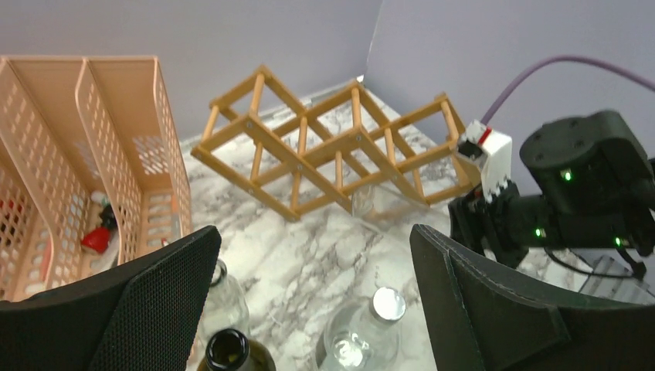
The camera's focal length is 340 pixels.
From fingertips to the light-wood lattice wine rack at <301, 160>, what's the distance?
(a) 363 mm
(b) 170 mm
(a) 363 mm

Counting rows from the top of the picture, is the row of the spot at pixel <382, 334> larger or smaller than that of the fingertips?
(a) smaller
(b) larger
(b) larger

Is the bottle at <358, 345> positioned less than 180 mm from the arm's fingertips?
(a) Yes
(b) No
(b) No

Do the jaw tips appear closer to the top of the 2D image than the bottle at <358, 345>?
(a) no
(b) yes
(b) yes

